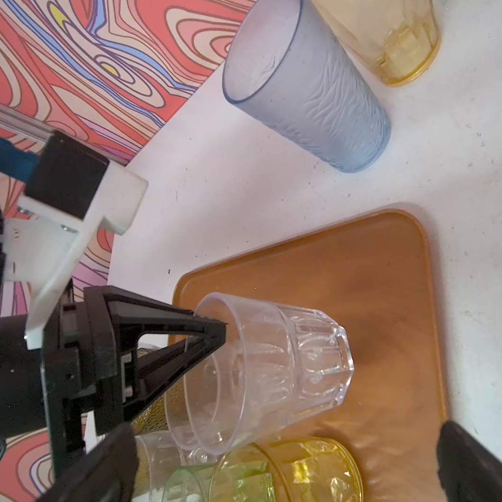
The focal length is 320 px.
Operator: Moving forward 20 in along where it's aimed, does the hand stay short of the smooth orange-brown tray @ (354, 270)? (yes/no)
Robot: No.
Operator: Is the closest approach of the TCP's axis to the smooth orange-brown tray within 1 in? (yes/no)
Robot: No.
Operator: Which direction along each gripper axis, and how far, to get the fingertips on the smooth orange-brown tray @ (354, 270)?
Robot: Right: 2.7 in, down: 2.0 in, forward: 7.5 in.
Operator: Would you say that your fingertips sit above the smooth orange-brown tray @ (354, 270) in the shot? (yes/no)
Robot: No.
